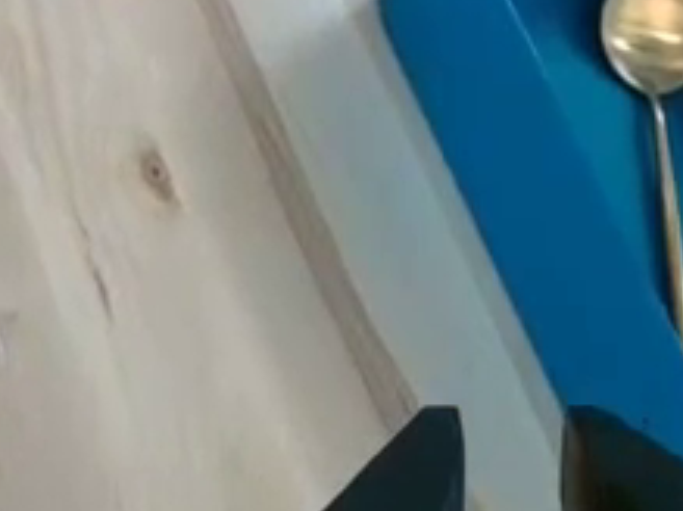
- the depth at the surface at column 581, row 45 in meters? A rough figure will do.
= 0.41
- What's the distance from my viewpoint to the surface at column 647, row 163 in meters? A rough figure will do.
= 0.40
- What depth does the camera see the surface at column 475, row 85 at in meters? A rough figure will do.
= 0.33
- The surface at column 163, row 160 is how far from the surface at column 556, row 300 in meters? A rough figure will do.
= 0.13
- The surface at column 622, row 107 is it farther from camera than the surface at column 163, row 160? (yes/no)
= yes
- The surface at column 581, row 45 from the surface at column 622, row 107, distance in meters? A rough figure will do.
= 0.03
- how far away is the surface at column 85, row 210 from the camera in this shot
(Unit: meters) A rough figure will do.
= 0.30
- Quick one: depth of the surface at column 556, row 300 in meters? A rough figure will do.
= 0.32
